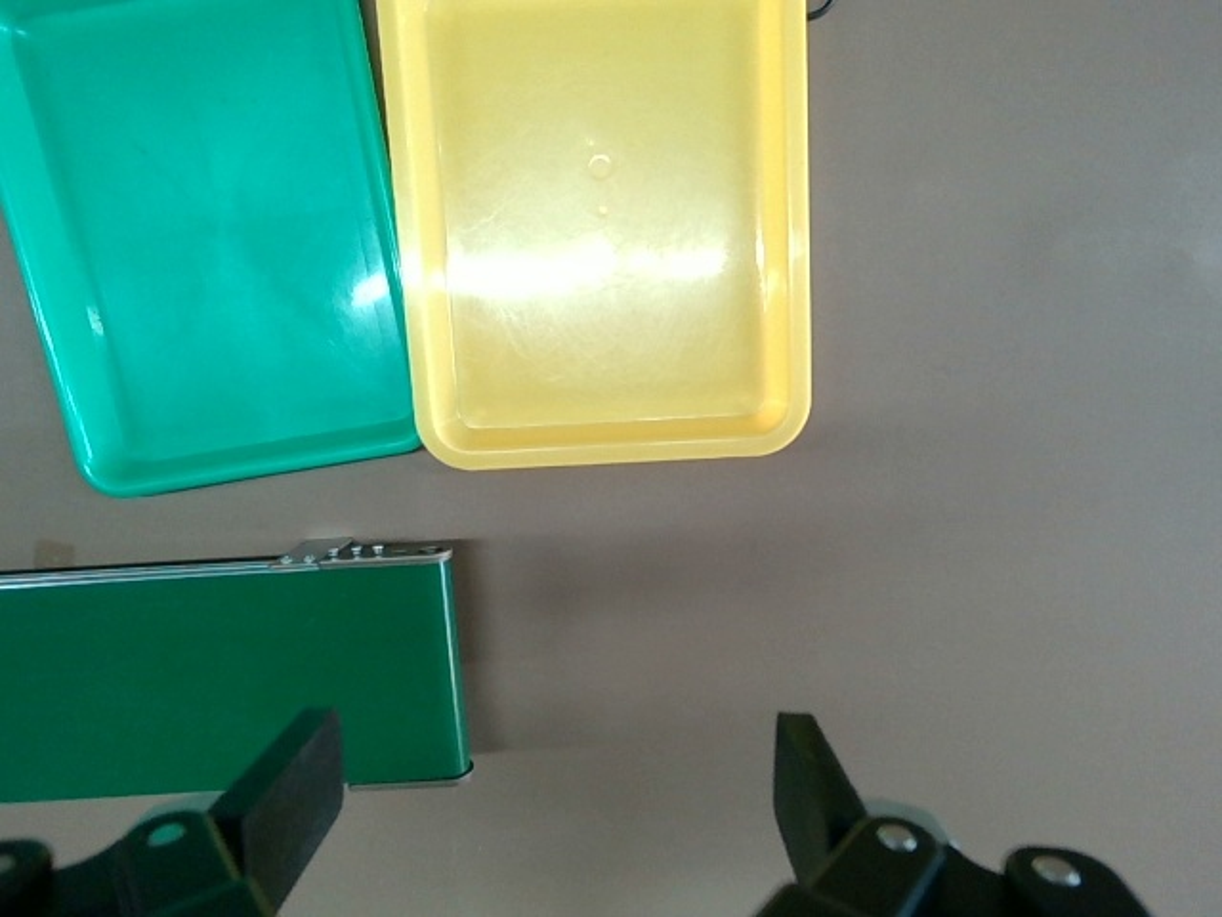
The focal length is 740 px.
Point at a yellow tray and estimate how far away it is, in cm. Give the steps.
Pixel: (600, 153)
Edges: (401, 234), (806, 227)
Size in the image = √((806 - 401)² + (234 - 227)²) = 405 px
Physical size ≈ 26.1 cm
Depth = focal length · physical size / size in the image = 740 · 26.1 / 405 = 47.7 cm
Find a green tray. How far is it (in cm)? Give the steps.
Pixel: (197, 190)
Edges: (18, 254), (390, 209)
Size in the image = √((390 - 18)² + (254 - 209)²) = 375 px
Physical size ≈ 24.4 cm
Depth = focal length · physical size / size in the image = 740 · 24.4 / 375 = 48.1 cm
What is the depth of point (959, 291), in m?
0.506
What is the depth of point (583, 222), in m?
0.498
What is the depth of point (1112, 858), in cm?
57.8
